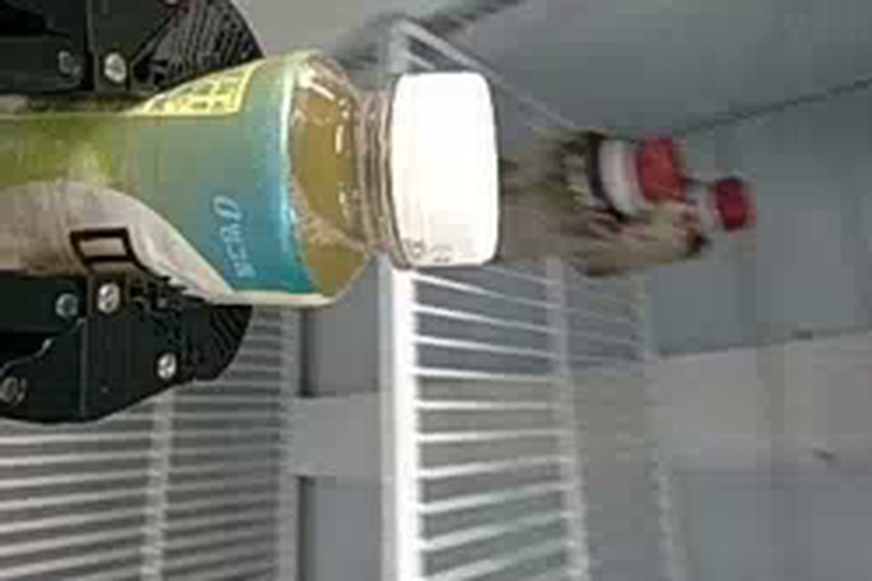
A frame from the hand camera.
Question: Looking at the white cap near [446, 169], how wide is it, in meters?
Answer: 0.021 meters

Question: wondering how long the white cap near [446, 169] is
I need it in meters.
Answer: 0.037 meters

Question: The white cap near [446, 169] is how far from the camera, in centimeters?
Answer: 14.2 centimeters

